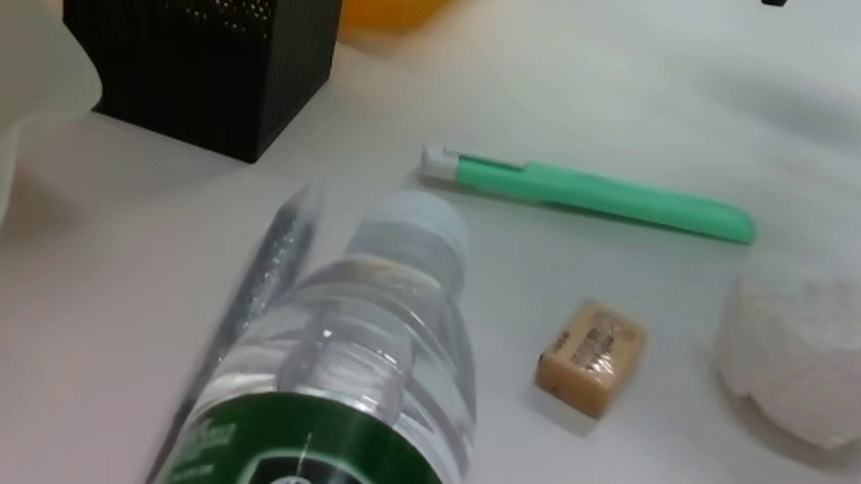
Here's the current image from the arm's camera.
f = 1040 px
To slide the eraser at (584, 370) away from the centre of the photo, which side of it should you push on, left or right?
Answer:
Left
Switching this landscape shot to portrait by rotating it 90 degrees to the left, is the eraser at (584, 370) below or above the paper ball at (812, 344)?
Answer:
Below
